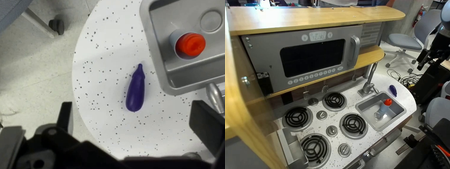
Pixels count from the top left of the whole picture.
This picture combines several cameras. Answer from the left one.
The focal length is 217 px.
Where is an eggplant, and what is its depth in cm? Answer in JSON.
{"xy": [135, 92], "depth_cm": 37.8}
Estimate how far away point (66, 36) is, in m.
0.905
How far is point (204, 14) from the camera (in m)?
0.414
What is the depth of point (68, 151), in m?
0.100
